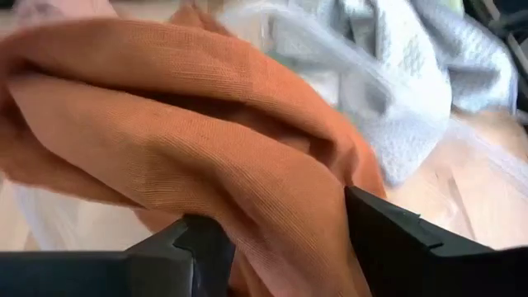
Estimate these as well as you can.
Check whether the rust-orange towel at (280, 207) sits less than 1 cm away from the jaw tips.
Answer:
no
